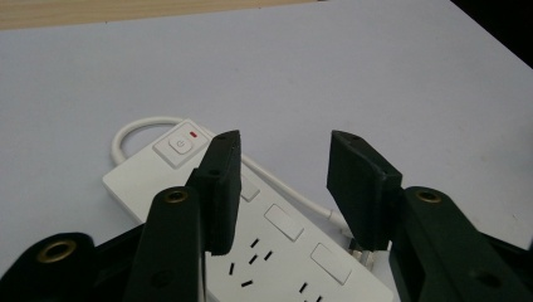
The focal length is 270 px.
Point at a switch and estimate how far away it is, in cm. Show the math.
Position in the image: (278, 217)
Endpoints: (269, 210), (298, 234)
Apparent size = sqrt((298 - 269)^2 + (234 - 210)^2) = 38 px
True size ≈ 2.8 cm
Depth = focal length * true size / apparent size = 270 * 2.8 / 38 = 19.9 cm
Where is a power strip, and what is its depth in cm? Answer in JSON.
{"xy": [285, 264], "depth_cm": 19.1}
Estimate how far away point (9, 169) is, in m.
0.215
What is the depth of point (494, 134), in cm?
35.0
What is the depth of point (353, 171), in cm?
9.3
